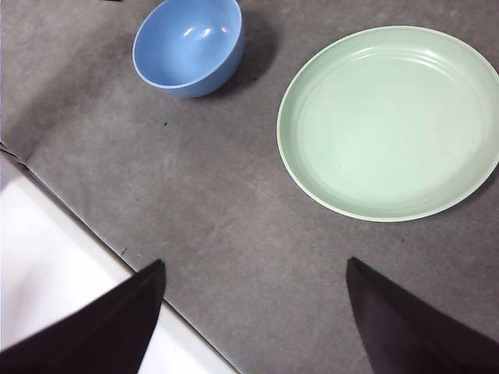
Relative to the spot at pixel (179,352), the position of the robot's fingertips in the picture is higher.
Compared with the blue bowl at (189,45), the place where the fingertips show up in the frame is lower.
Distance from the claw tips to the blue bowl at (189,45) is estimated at 41 cm.
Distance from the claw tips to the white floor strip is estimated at 37 cm.
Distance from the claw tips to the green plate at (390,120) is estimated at 28 cm.
